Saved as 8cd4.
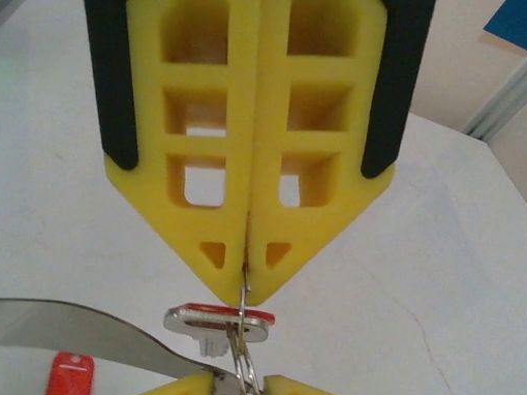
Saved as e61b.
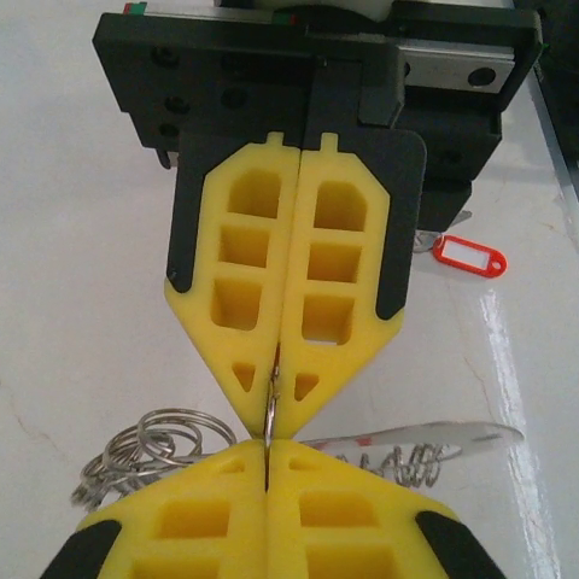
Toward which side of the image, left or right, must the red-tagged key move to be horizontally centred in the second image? left
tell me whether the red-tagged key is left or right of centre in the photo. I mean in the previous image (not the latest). left
